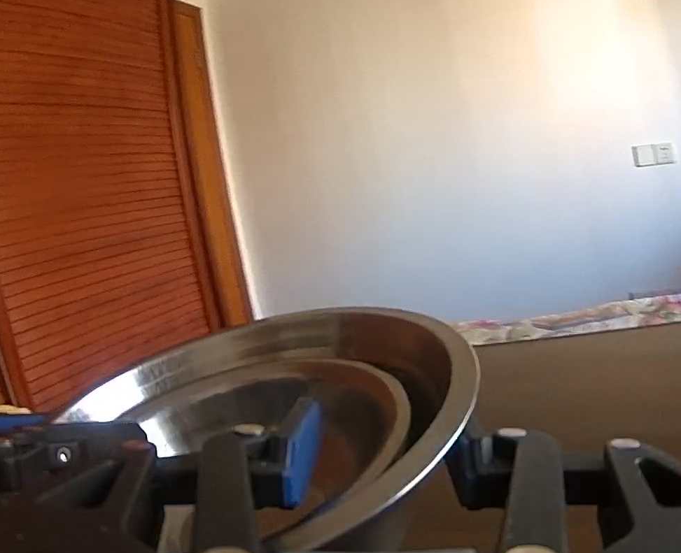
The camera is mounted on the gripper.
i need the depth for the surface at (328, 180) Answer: 2.27m
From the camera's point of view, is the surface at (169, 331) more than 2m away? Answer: No
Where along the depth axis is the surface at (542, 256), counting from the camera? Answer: 1.95m
